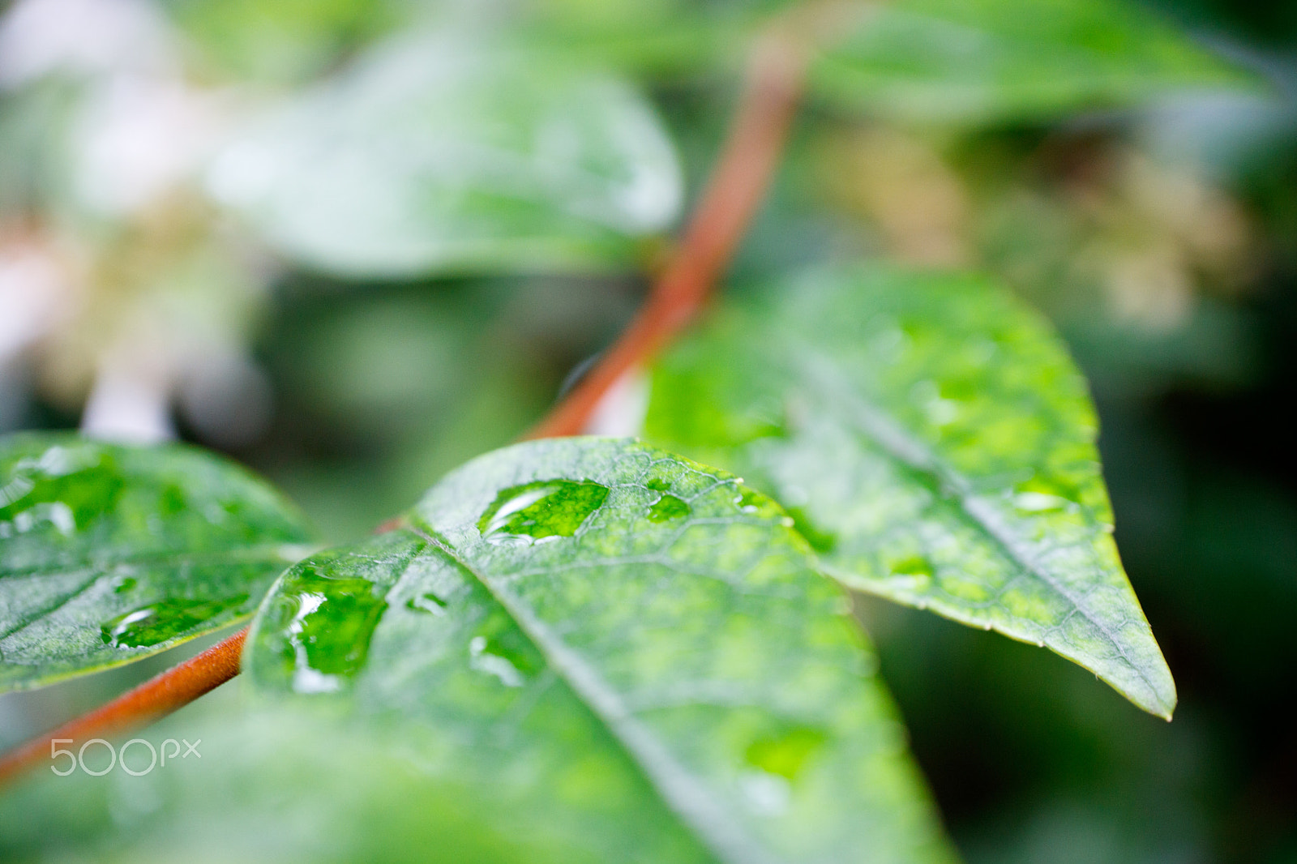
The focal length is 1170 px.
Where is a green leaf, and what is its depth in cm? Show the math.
Location: (924, 455)
Edge pixels: (721, 314), (1173, 684)
Size in pixels = √((1173 - 721)² + (684 - 314)²) = 584 px
True size ≈ 2.5 cm
Distance = focal length · true size / size in pixels = 1170 · 2.5 / 584 = 5.0 cm
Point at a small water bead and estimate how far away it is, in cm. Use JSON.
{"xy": [164, 620], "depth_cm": 4.2}
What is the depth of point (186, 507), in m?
0.05
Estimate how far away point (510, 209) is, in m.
0.07
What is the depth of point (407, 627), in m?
0.04
